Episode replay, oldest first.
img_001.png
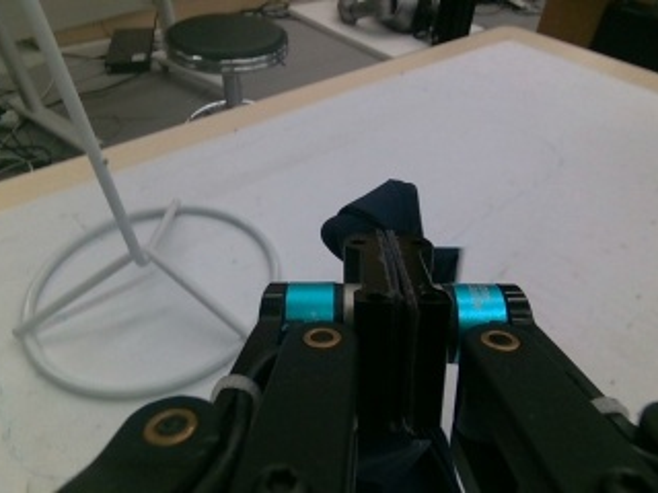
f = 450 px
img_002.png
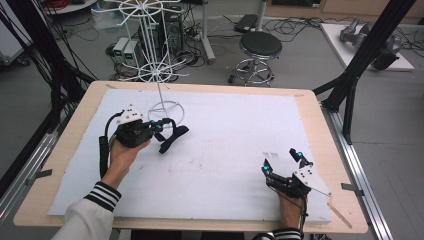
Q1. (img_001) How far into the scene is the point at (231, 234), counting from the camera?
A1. Approx. 290 mm.

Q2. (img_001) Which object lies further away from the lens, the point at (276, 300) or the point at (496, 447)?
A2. The point at (276, 300).

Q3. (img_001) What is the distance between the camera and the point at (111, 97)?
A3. Approx. 1858 mm.

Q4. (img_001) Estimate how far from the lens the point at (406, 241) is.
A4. Approx. 108 mm.

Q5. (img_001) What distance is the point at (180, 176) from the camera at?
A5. Approx. 335 mm.

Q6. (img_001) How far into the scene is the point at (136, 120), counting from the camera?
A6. Approx. 1728 mm.

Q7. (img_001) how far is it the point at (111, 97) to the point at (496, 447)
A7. Approx. 2116 mm.

